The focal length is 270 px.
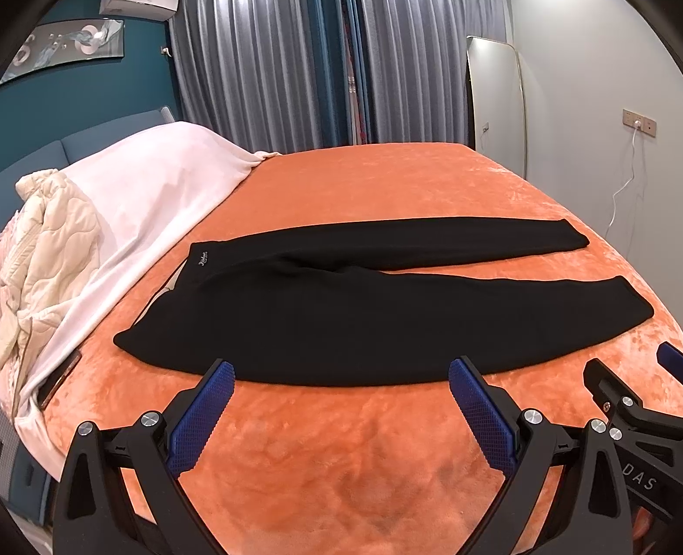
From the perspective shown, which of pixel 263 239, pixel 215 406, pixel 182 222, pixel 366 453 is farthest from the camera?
pixel 182 222

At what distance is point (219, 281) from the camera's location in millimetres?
415

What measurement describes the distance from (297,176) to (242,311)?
0.772 metres

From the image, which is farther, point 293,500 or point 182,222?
point 182,222

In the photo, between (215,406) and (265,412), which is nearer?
(215,406)

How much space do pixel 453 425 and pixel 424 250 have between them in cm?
27.2

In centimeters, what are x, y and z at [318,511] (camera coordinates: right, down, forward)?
(-1.8, 18.0, 14.8)

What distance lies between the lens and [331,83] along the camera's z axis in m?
1.551

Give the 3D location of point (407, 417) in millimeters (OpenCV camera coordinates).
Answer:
(60, 126, 214)

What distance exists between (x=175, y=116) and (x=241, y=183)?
1.409 m

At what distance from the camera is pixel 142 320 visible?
359mm

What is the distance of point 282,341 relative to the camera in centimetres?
29.8

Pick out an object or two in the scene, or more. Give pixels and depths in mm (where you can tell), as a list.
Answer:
- orange bed cover (341, 451): 193 mm
- white blanket (136, 203): 543 mm
- white cable (632, 168)
- mirror (497, 107)
- cream quilted cover (49, 255)

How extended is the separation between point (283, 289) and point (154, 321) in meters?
0.227

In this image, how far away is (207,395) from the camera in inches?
3.31

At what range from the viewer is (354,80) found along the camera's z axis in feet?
5.006

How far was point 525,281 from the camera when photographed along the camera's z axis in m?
0.327

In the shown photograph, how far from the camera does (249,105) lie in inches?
65.08
